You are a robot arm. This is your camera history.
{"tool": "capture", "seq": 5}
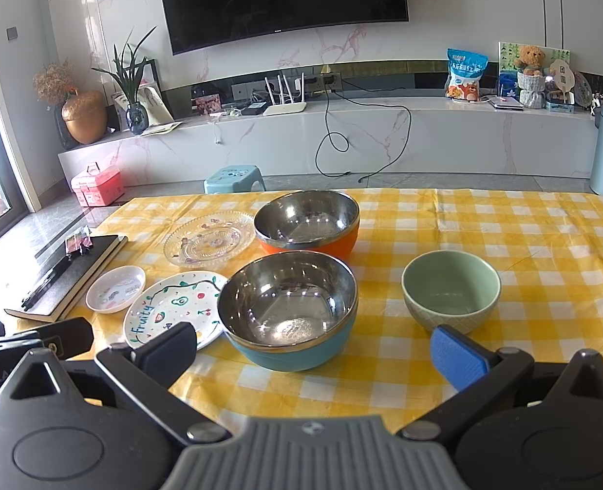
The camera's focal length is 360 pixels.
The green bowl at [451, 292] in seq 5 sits 35.7 centimeters from the camera.
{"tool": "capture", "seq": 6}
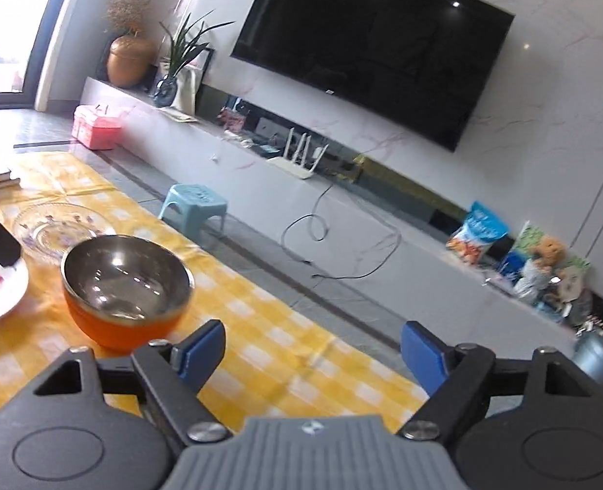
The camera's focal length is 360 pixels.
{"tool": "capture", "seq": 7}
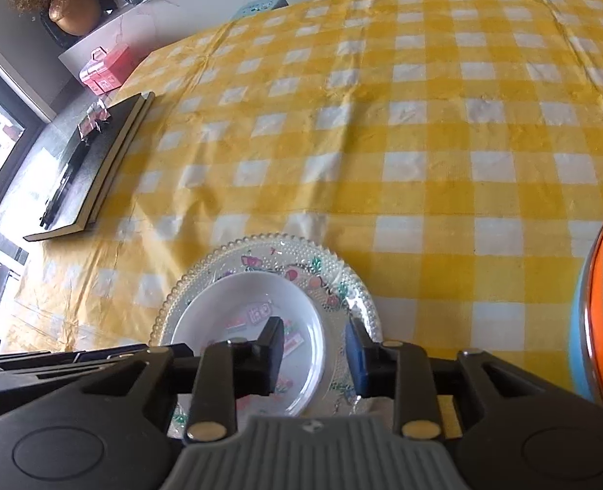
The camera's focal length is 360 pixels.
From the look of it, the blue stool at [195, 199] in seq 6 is 130.2 centimeters from the camera.
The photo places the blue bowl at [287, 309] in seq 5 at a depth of 34.3 centimeters.
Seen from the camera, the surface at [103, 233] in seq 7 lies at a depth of 33.1 centimeters.
